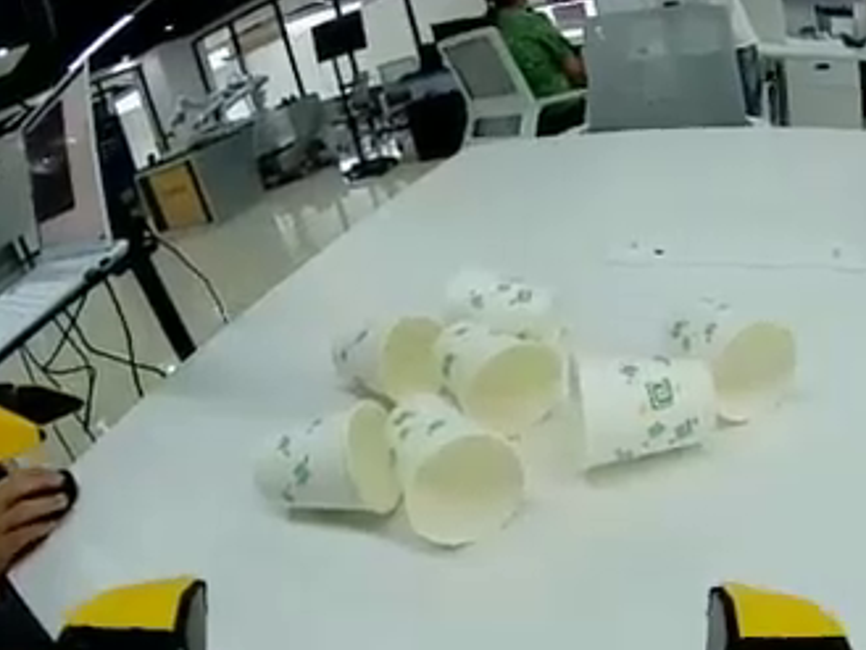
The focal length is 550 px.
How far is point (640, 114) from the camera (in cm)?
141.9
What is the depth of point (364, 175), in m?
4.569
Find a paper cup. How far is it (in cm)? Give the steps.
Location: (459, 469)
Opposite edges: (398, 480), (516, 454)
Span in pixels = √((516 - 398)² + (480 - 454)²) = 121 px
Physical span ≈ 6.8 cm
Depth = focal length · physical span / span in pixels = 550 · 6.8 / 121 = 30.9 cm
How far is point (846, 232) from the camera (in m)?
0.510
